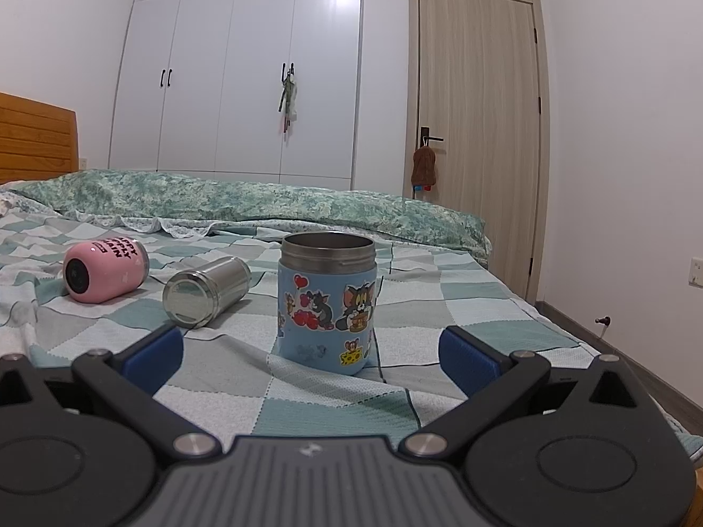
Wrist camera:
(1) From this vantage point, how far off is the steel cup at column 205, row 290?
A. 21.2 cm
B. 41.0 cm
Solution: B
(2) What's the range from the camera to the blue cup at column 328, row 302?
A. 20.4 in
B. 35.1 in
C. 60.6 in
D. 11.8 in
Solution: D
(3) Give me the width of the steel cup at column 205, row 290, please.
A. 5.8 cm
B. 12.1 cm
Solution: A
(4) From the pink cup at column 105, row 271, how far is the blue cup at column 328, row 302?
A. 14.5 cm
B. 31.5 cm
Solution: B
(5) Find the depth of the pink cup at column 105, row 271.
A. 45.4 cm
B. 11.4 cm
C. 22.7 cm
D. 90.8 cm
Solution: A
